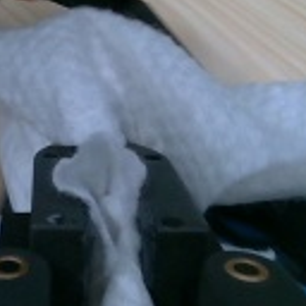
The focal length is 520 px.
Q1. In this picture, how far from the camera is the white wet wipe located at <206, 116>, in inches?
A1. Estimated at 3.6 in.

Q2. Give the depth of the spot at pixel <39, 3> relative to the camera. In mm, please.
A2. Around 194 mm.

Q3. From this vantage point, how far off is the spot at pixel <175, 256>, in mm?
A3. I'd say 72 mm.

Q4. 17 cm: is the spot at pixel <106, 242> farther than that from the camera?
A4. no

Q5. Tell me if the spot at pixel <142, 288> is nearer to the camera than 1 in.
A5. no

